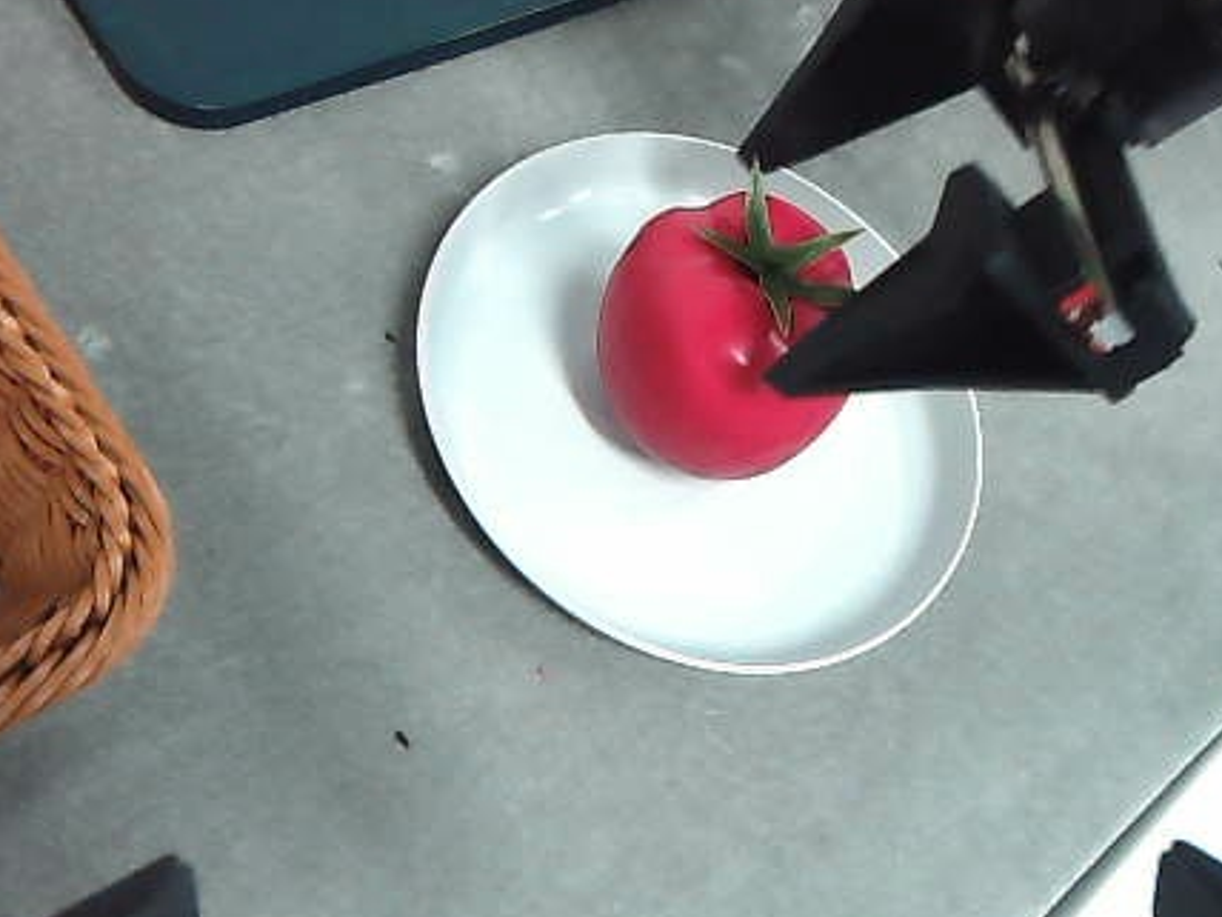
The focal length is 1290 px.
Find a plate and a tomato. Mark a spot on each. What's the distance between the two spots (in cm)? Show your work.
Plate: pixel (789, 569), depth ~ 40.4 cm
Tomato: pixel (720, 284), depth ~ 35.4 cm
Offset in the image plane ~ 8.1 cm
Depth offset = 40.4 - 35.4 = 5.0 cm
Distance = sqrt(offset in the image plane**2 + depth offset**2) = sqrt(8.1**2 + 5.0**2) = 9.5 cm
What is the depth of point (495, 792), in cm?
34.9
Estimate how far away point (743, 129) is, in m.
0.47
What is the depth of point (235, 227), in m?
0.38
